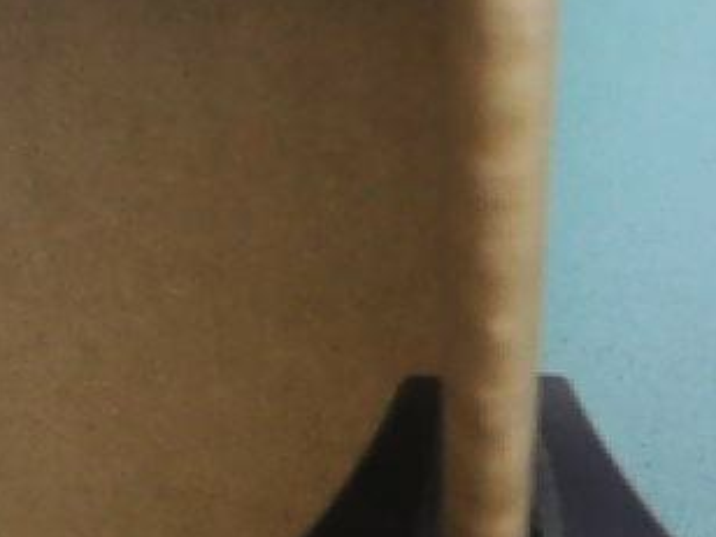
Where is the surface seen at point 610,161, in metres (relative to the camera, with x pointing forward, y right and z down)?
(0.462, 0.103, -0.043)

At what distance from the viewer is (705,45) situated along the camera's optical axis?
1.561ft

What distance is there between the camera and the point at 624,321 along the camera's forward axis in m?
0.432

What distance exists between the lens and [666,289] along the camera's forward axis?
43.4 cm

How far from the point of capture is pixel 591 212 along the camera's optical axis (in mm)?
454

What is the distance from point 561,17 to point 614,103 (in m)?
0.052

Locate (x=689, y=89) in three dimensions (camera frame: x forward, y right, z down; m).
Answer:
(0.468, 0.139, -0.075)

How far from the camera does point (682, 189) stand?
0.450 meters

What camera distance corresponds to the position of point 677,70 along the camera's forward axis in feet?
1.552

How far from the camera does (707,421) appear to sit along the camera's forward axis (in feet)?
1.346

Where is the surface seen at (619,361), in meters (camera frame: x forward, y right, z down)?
(0.426, 0.097, 0.035)

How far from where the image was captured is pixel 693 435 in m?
0.409

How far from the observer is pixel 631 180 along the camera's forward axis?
0.456 meters

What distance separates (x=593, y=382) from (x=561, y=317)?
2.8cm
